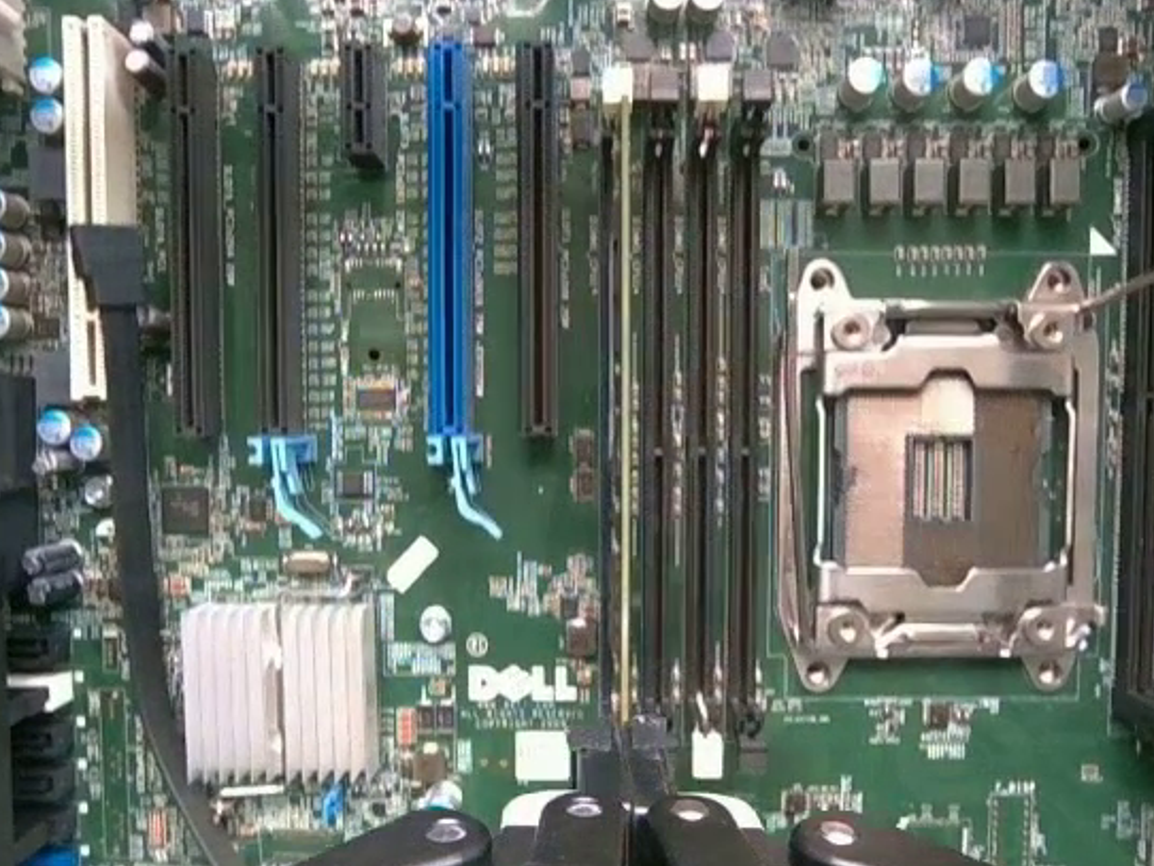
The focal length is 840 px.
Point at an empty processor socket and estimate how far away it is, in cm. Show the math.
Pixel: (942, 475)
Edges: (940, 655), (943, 304)
Size in pixels = √((943 - 940)² + (655 - 304)²) = 351 px
Actual size ≈ 8.3 cm
Depth = focal length × actual size / size in pixels = 840 × 8.3 / 351 = 19.9 cm
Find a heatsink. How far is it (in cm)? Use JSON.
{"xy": [275, 688], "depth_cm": 19.7}
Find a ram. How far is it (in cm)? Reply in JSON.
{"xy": [624, 409], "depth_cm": 17.2}
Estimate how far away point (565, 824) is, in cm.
10.6
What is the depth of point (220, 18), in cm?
19.9
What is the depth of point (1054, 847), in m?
0.204
